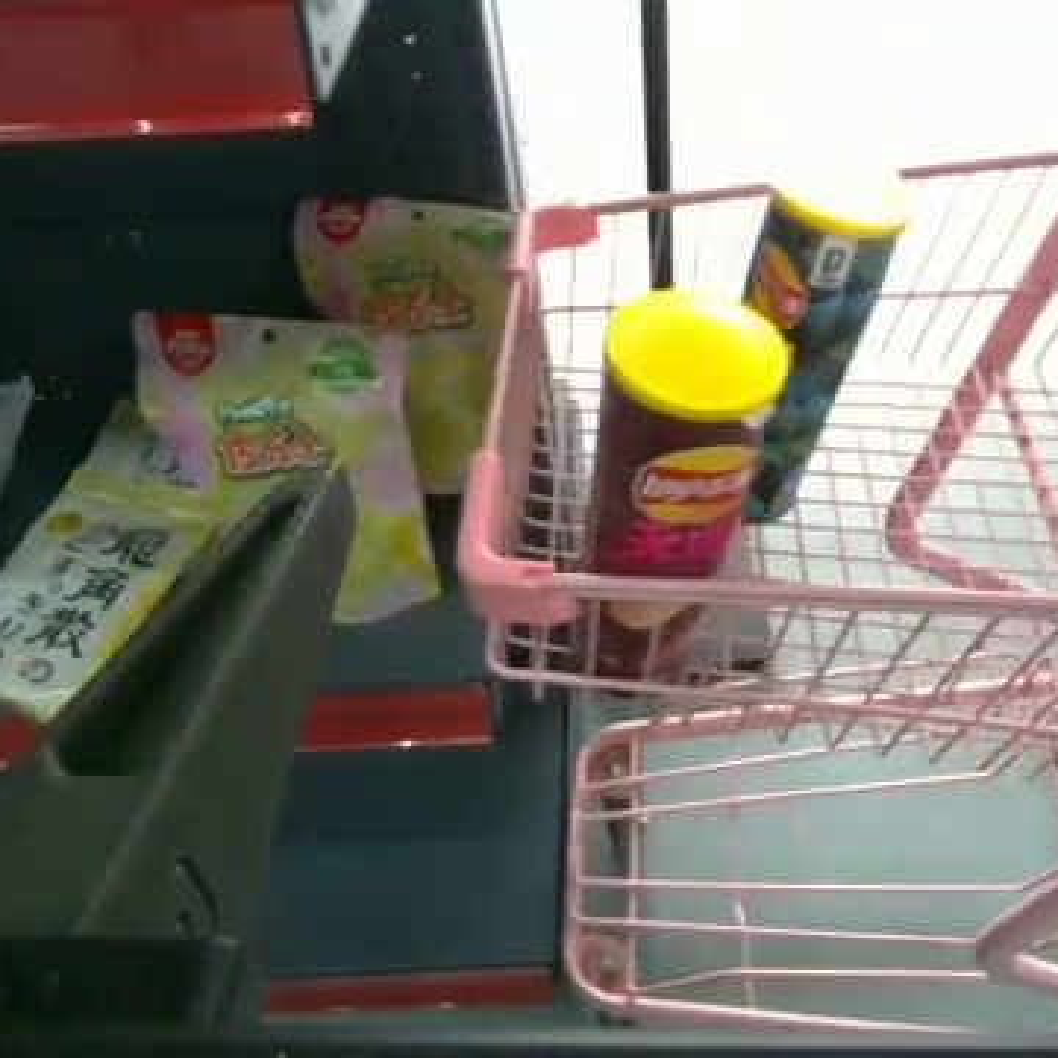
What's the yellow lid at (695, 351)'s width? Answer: The span of the yellow lid at (695, 351) from edge to edge is 2.6 in.
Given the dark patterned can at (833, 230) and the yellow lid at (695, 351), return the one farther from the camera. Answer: Of the two, the dark patterned can at (833, 230) and the yellow lid at (695, 351), the farther is the dark patterned can.
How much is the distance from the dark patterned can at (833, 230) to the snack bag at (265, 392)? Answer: Measured in 3D, the distance from the dark patterned can at (833, 230) to the snack bag at (265, 392) is 13.2 in.
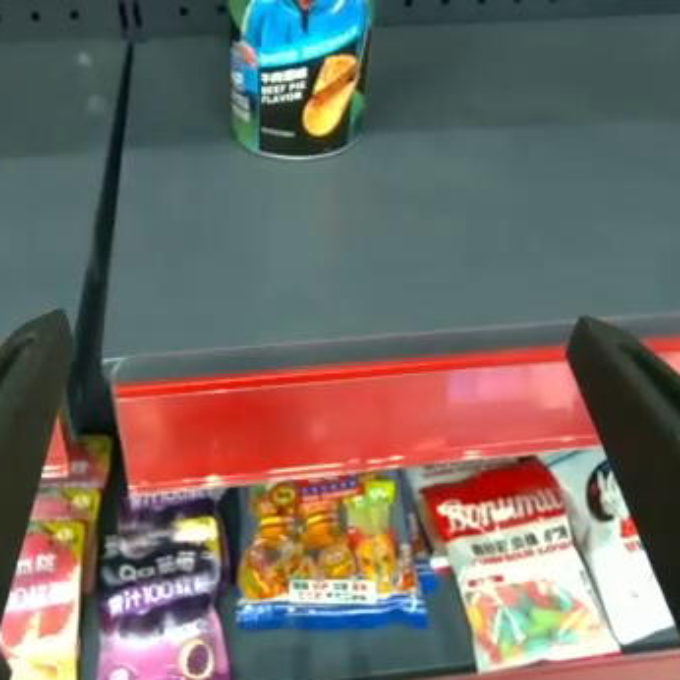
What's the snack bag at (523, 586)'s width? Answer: The span of the snack bag at (523, 586) from edge to edge is 4.3 in.
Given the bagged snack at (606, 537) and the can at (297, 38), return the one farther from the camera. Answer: Of the two, the bagged snack at (606, 537) and the can at (297, 38), the farther is the bagged snack.
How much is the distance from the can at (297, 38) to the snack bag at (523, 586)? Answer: Measured in 3D, the distance from the can at (297, 38) to the snack bag at (523, 586) is 19.2 in.
